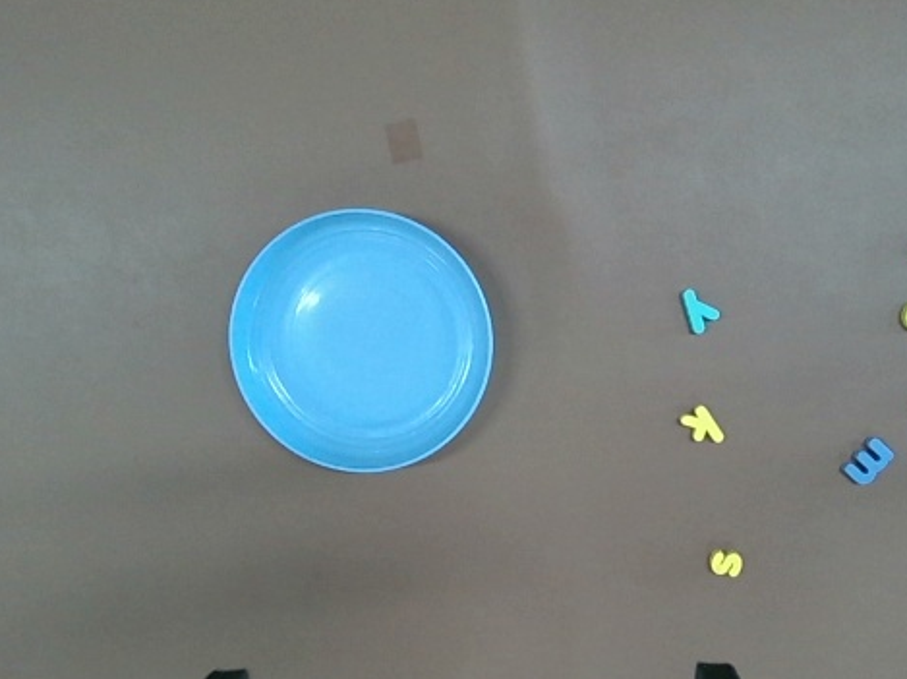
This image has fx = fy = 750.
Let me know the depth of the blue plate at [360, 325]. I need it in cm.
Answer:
57.8cm
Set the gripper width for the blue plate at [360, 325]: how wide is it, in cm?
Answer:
19.6cm
